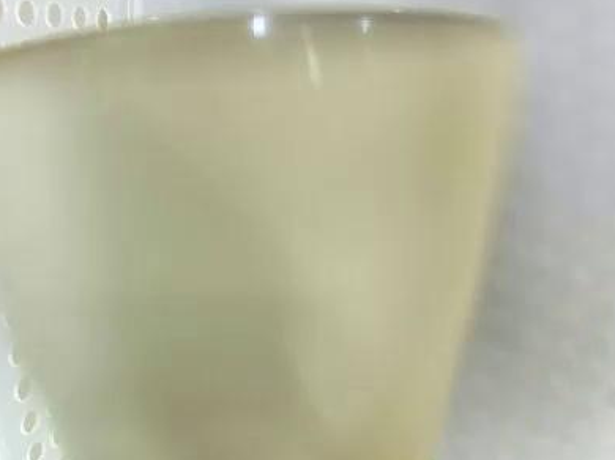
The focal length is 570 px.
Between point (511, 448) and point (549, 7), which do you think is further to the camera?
point (511, 448)

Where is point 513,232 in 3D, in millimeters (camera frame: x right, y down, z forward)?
(63, 0, 168)

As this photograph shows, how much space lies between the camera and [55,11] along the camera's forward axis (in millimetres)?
153

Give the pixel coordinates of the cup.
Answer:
(232, 314)

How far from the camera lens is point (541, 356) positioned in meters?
0.173

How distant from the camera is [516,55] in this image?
0.510 ft

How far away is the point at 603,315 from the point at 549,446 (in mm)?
50

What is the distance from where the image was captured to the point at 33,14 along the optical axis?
0.472 feet

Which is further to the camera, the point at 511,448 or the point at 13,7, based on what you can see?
the point at 511,448

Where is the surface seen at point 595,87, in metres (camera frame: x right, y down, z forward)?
(0.086, -0.043, 0.153)

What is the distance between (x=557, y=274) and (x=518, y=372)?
3.5 cm

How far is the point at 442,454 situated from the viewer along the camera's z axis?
188mm

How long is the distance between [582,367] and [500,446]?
0.131 ft

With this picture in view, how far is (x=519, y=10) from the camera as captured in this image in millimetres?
154

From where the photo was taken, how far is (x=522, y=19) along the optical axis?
0.507ft

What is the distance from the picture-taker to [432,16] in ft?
0.467

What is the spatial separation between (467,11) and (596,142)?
0.176 feet
